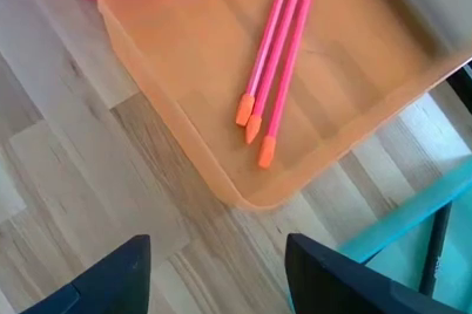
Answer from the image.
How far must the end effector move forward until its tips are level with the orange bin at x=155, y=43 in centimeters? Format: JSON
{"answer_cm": 23.4}
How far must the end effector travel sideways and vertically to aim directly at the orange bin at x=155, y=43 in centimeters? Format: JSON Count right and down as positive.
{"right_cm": -3.6, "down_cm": -5.5}
